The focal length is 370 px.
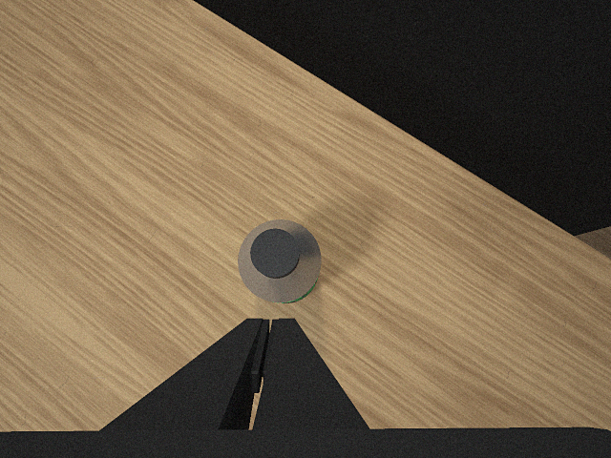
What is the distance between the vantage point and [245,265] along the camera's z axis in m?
0.251

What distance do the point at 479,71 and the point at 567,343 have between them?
1.728 feet

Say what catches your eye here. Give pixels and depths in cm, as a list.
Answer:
- bottle (280, 261): 22.4 cm

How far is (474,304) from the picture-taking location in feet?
1.105

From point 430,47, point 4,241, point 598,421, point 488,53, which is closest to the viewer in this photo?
point 598,421

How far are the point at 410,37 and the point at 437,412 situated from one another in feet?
2.155

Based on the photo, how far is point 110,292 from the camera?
343 millimetres

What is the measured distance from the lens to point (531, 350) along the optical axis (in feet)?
1.077

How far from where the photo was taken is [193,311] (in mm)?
338

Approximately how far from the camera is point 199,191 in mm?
362

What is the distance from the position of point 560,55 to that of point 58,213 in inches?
27.72

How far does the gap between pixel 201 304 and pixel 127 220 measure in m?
0.111

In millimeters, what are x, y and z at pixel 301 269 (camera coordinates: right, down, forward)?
(-3, 27, 243)

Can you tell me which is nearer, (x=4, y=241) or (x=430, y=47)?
(x=4, y=241)

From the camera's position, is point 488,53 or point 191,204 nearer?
point 191,204

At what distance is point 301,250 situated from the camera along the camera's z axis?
24.3cm

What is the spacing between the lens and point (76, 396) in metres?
0.324

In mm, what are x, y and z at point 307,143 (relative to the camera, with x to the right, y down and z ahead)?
(2, -87, 371)
